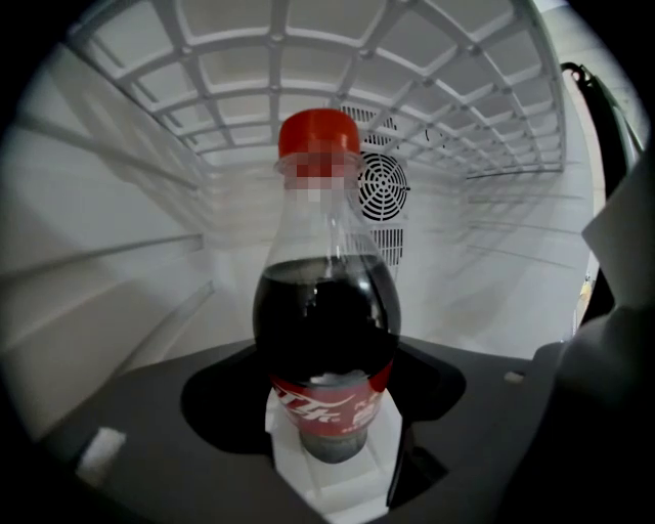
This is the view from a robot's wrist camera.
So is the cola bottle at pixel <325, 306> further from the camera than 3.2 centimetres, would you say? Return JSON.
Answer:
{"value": true}
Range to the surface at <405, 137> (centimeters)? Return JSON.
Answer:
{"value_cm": 15.1}
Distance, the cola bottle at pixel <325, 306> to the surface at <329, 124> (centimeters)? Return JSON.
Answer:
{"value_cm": 9.9}
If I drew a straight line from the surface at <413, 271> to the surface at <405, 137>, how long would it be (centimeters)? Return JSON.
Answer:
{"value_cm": 18.1}
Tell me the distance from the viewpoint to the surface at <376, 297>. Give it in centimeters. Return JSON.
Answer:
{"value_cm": 7.8}
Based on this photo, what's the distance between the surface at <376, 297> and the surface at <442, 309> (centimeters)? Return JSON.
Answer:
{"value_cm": 25.8}
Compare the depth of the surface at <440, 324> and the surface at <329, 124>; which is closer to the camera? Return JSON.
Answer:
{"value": "surface at <329, 124>"}
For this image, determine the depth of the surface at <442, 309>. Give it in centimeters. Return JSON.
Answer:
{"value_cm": 24.1}
